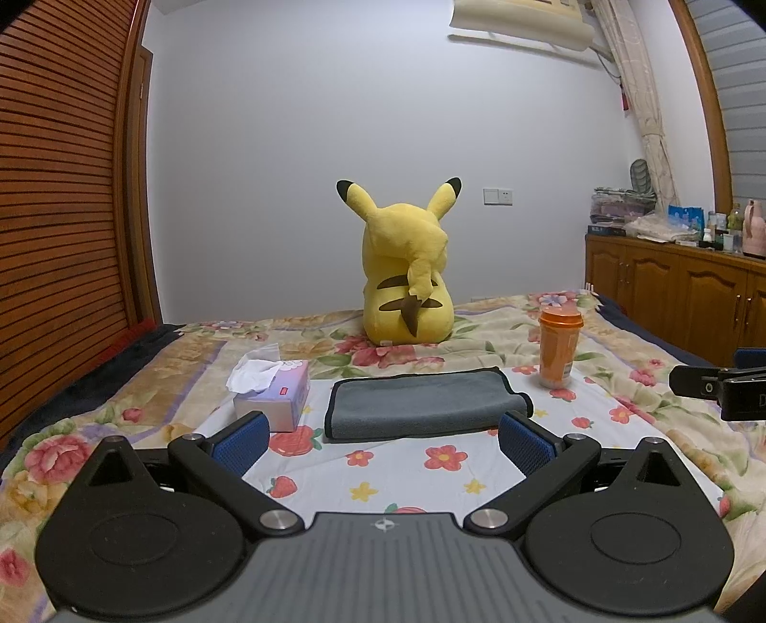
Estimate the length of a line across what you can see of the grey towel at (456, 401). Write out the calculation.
Real size ≈ 29.4 cm
Edge pixels: (326, 412), (528, 396)
Size in pixels = √((528 − 326)² + (412 − 396)²) = 203 px
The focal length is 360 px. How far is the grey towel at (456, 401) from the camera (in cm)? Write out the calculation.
Distance = focal length × real size / size in pixels = 360 × 29.4 / 203 = 52.1 cm
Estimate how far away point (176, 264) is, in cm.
171.7
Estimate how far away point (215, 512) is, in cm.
5.7
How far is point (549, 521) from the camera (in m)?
0.056
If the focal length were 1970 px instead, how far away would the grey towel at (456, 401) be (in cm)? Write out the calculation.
Distance = focal length × real size / size in pixels = 1970 × 29.4 / 203 = 285.3 cm
